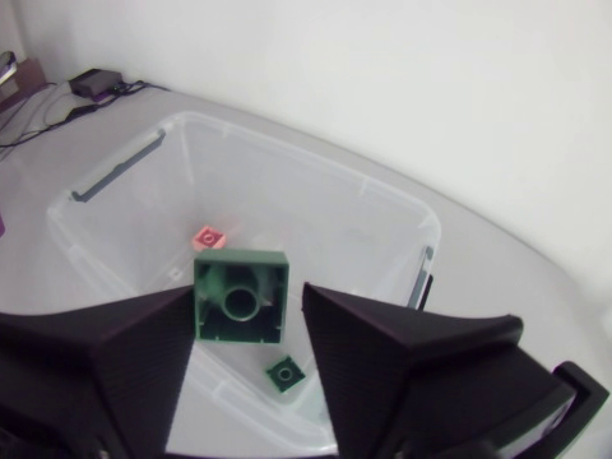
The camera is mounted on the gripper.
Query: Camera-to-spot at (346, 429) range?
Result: 78 mm.
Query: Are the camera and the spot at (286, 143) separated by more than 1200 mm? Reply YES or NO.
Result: NO.
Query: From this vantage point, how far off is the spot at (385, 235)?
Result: 241 mm.
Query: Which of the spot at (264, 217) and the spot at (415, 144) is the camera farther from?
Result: The spot at (415, 144).
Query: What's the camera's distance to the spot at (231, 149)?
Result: 268 mm.
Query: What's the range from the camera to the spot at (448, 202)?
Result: 482 mm.
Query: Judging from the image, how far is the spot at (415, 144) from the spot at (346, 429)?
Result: 482 mm.
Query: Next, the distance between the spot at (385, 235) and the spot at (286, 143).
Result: 364 mm.
